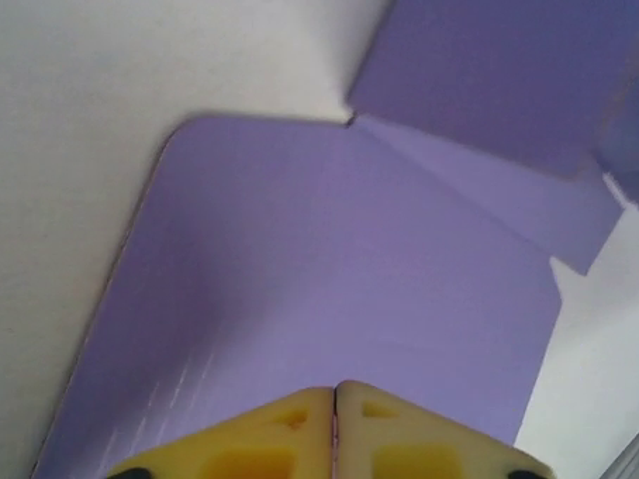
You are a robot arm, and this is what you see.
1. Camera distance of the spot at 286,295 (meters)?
0.114 m
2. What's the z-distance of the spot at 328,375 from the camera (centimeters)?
13.3 cm
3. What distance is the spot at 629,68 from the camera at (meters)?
0.084 m
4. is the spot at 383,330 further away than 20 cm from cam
no
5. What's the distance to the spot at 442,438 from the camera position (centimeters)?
7.2 cm
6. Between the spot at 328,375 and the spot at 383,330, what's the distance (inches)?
0.8 in
